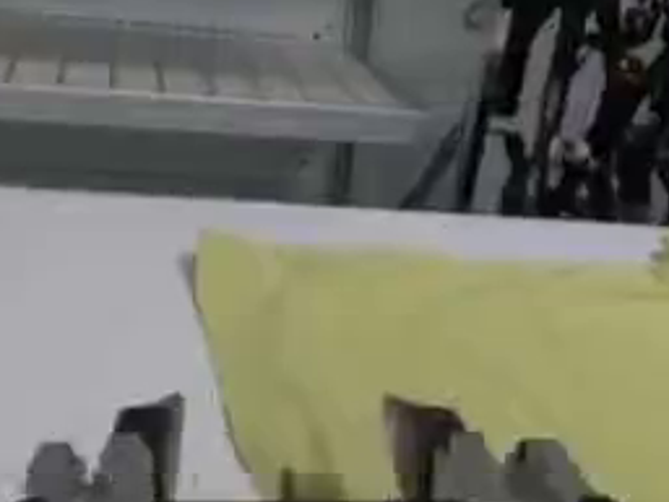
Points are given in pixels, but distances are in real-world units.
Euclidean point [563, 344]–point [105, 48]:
84 centimeters
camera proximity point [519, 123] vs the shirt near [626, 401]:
the shirt near [626, 401]
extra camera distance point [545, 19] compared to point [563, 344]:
80 centimeters
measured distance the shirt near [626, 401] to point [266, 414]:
15 centimeters
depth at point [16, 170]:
124 centimeters
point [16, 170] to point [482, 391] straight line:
104 centimeters
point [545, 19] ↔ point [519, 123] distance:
15 centimeters
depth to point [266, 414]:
32 centimeters
